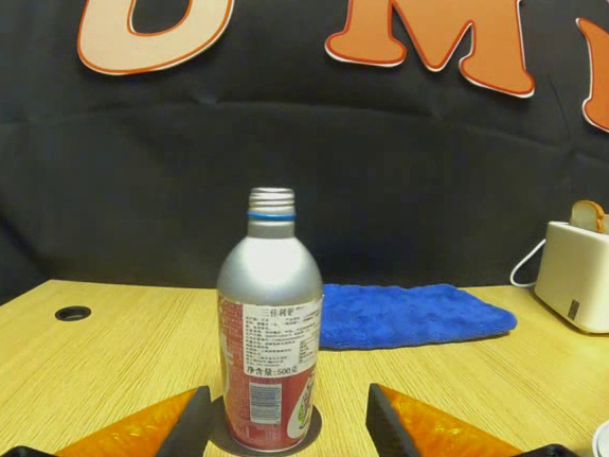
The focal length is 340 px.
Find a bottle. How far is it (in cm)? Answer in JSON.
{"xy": [270, 275], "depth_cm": 18.8}
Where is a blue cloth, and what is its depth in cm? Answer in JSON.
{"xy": [374, 317], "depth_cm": 44.5}
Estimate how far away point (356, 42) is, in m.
0.40
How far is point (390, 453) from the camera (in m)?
0.11
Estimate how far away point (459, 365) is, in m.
0.35
